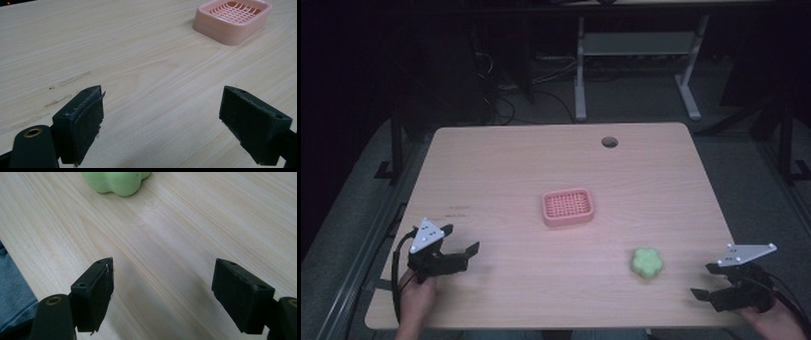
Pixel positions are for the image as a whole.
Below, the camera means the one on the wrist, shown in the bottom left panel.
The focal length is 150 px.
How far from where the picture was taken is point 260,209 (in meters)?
0.14

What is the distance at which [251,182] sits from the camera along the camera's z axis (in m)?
0.14

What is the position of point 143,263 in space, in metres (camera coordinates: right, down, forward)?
(-0.004, 0.007, 0.124)

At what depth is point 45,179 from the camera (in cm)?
15.6

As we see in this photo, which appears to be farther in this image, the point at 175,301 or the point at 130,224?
the point at 130,224

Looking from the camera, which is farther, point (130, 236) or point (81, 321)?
point (130, 236)

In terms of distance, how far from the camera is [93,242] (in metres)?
0.13

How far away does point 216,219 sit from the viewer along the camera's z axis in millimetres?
133

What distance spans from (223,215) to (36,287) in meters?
0.17

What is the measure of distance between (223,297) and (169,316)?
44 mm

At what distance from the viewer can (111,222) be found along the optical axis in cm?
13.7

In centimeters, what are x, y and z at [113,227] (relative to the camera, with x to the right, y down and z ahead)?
(-3.1, -2.6, 13.5)

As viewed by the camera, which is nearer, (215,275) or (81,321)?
(81,321)

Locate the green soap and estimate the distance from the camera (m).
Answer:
(117, 180), 0.122 m

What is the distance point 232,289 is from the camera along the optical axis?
0.08 meters

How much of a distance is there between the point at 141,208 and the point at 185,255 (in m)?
0.06

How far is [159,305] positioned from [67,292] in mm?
73

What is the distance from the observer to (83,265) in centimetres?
12.6
